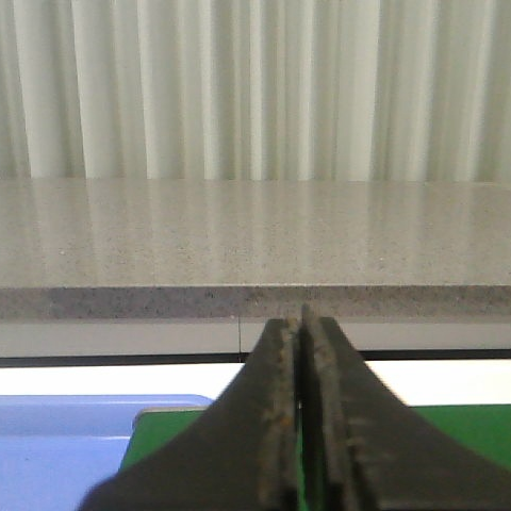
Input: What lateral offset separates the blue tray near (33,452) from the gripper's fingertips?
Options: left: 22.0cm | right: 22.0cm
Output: left: 22.0cm
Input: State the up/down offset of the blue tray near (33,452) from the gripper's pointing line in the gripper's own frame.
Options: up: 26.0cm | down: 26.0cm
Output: down: 26.0cm
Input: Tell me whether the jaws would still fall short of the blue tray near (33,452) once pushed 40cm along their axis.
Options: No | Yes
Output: No
